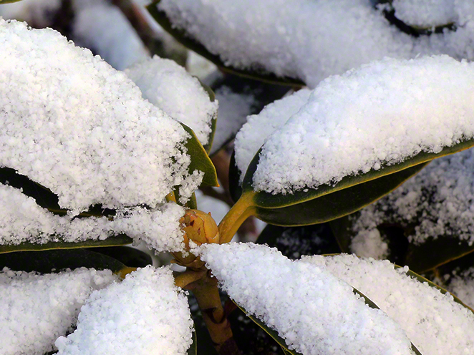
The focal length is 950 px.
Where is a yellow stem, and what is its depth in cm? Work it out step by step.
Position in the image: (235, 217)
Endpoints: (219, 241), (252, 194)
Apparent span = √((252 − 219)² + (241 − 194)²) = 57 px
True span ≈ 1.8 cm
Distance from the camera = focal length × true span / apparent span = 950 × 1.8 / 57 = 30.0 cm
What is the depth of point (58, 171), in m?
0.281
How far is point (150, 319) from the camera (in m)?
0.275
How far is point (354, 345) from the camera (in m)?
0.259
